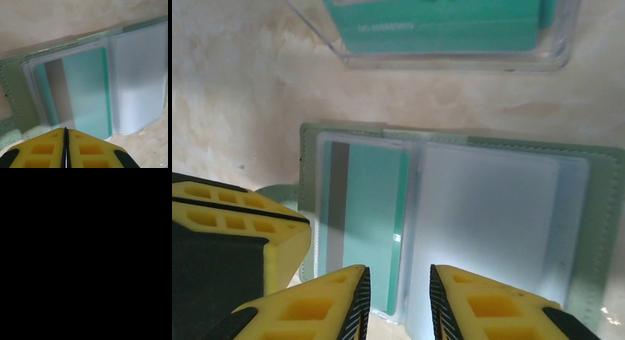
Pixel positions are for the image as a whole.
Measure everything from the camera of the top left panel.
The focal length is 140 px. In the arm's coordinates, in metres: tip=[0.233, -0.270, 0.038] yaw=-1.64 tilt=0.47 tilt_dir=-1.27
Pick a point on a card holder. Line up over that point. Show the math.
Card holder: at (12, 87)
Spot straight below the gripper: (57, 123)
Offset right in the image: about -0.030 m
Offset up in the image: about 0.032 m
Image right, in the arm's axes = (cos(yaw), sin(yaw)) = (cos(-1.64), sin(-1.64)) = (-0.069, -0.998)
Image up, in the arm's axes = (-sin(yaw), cos(yaw)) = (0.998, -0.069)
Move = offset right * image right + offset up * image up = -0.030 * (-0.069, -0.998) + 0.032 * (0.998, -0.069) = (0.034, 0.028) m
New position = tip + move = (0.233, -0.270) + (0.034, 0.028) = (0.267, -0.242) m
Length of the move = sqrt(0.034^2 + 0.028^2) = 0.044 m
Lined up already (within 0.02 m)? 0.044 >= 0.02, so no
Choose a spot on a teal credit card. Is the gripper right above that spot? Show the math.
Teal credit card: at (87, 91)
Spot straight below the gripper: (57, 123)
Offset right in the image: about 0.024 m
Offset up in the image: about 0.024 m
Image right, in the arm's axes = (cos(yaw), sin(yaw)) = (cos(-1.64), sin(-1.64)) = (-0.069, -0.998)
Image up, in the arm's axes = (-sin(yaw), cos(yaw)) = (0.998, -0.069)
Move = offset right * image right + offset up * image up = 0.024 * (-0.069, -0.998) + 0.024 * (0.998, -0.069) = (0.022, -0.026) m
New position = tip + move = (0.233, -0.270) + (0.022, -0.026) = (0.255, -0.296) m
Length of the move = sqrt(0.022^2 + (-0.026)^2) = 0.034 m
Lined up (within 0.02 m)? 0.034 >= 0.02, so no
